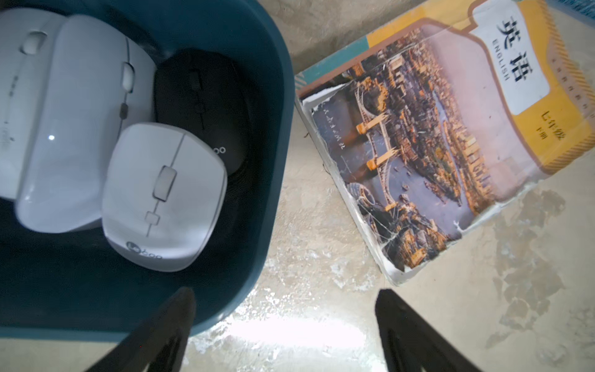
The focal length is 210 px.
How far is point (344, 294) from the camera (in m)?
0.186
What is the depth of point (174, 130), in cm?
9.5
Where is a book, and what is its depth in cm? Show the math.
Position in the image: (434, 135)
Opposite edges: (396, 19), (503, 207)
Apparent span = √((503 - 396)² + (207 - 19)²) = 216 px
Real span ≈ 18.2 cm
Distance = focal length · real span / apparent span = 210 · 18.2 / 216 = 17.7 cm
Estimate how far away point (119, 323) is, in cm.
10.1
